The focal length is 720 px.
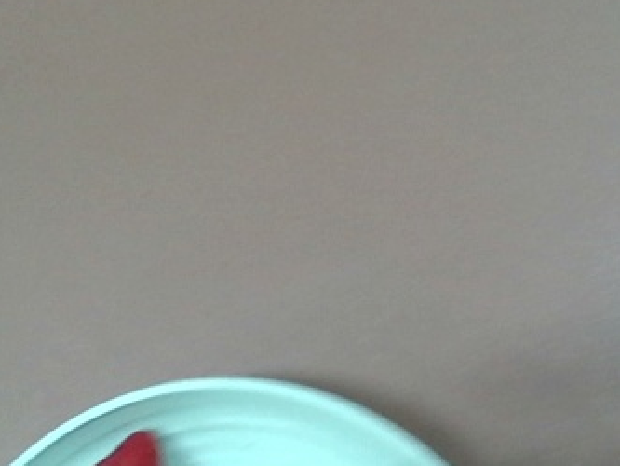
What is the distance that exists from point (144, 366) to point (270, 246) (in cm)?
6.2

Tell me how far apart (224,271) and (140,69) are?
0.291 ft

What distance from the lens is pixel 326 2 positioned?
286 mm

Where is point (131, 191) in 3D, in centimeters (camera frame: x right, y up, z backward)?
(-6.6, 1.5, -27.7)

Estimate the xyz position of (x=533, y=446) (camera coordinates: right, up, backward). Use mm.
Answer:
(73, -70, -226)

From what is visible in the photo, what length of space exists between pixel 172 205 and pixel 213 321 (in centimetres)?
4.7

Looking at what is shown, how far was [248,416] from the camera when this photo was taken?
0.230 meters

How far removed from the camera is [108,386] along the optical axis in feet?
0.843

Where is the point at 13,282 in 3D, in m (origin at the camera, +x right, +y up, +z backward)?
(-0.110, -0.019, -0.274)

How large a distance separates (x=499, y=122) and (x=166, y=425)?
0.513 feet

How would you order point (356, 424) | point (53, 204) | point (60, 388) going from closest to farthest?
point (356, 424) → point (60, 388) → point (53, 204)

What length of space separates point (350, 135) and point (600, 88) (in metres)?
0.090

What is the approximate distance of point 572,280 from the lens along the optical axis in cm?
24.0

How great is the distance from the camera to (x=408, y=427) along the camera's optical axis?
23.5 cm

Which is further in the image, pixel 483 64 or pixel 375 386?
pixel 483 64

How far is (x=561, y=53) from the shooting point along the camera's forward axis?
0.264m

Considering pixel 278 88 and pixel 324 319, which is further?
pixel 278 88

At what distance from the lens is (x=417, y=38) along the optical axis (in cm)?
27.5

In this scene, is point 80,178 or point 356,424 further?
point 80,178

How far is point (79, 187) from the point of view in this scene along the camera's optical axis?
28.1 centimetres

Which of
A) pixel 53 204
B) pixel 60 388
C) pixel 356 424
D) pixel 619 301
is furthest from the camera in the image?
pixel 53 204

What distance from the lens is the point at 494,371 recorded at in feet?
0.772

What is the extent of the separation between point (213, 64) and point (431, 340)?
134 millimetres
